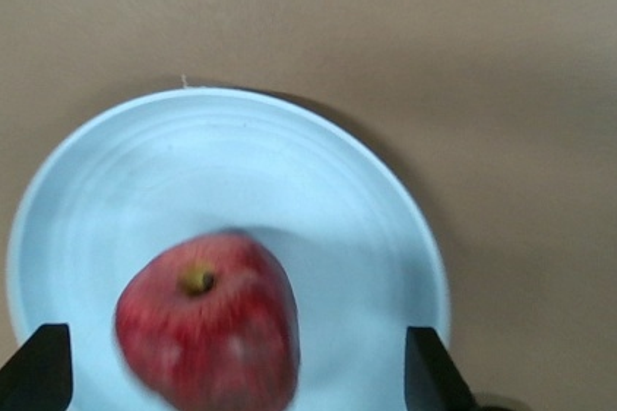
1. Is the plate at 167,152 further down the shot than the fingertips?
No.
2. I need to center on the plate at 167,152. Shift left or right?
The answer is left.
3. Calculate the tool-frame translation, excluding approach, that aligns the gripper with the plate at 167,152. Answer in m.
To line the gripper up with the plate at 167,152 in its own frame, it should move 0.038 m to the left and 0.050 m up.
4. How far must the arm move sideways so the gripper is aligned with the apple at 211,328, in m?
Roughly 0.012 m to the left for the apple at 211,328.
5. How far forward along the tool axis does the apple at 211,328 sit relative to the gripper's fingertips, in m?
Roughly 0.037 m.
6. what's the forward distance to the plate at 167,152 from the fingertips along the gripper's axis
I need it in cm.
9.8 cm.
